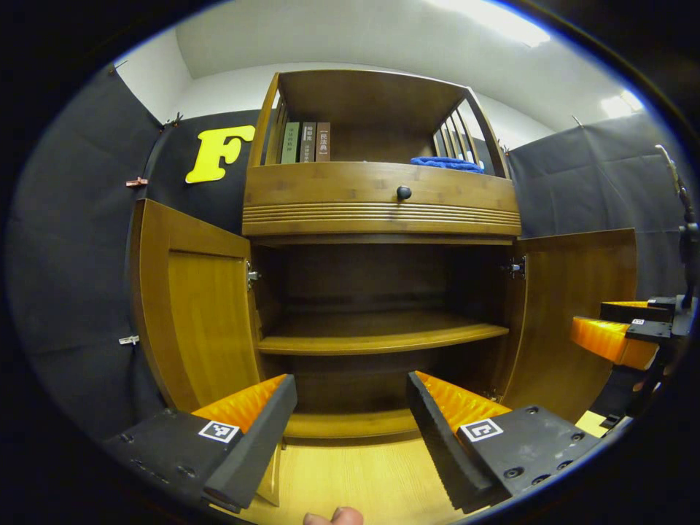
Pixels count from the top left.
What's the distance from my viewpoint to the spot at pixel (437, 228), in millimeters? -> About 395 millimeters.
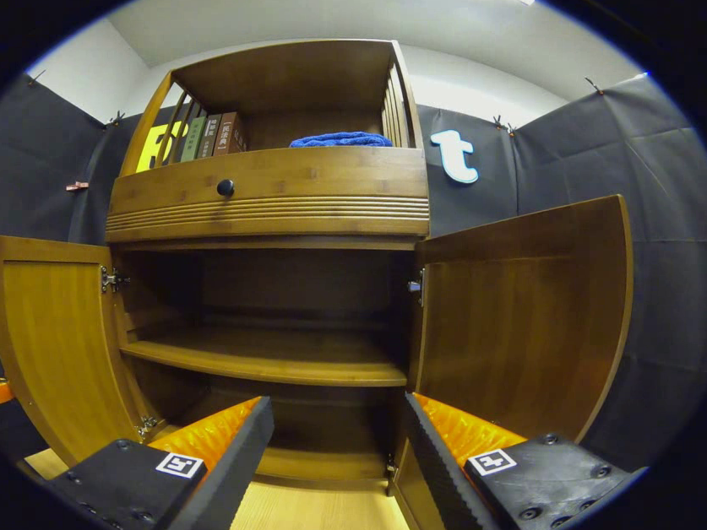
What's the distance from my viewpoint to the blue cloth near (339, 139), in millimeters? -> About 449 millimeters.
